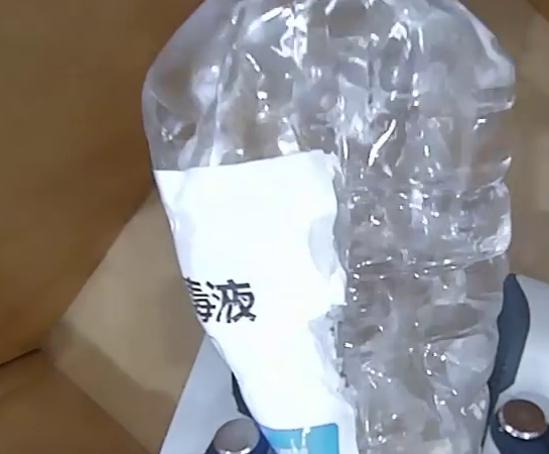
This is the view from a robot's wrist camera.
<question>Which of the spot at pixel (64, 272) and the spot at pixel (72, 136) is the camera farther from?</question>
<answer>The spot at pixel (64, 272) is the more distant one.</answer>
<question>distance the spot at pixel (75, 86) and the spot at pixel (72, 136)
[mm] No need to be exact.</question>
<answer>My estimate is 17 millimetres.</answer>
<question>Of the spot at pixel (6, 183) and the spot at pixel (93, 321), which has the smaller depth?</question>
<answer>The spot at pixel (6, 183) is nearer.</answer>
<question>How far does the spot at pixel (75, 86) lie from the point of view of this shot? [mm] No need to be exact.</question>
<answer>It's 123 millimetres away.</answer>
<question>Does the spot at pixel (145, 201) appear deeper in the image than the spot at pixel (277, 125)?</question>
<answer>yes</answer>
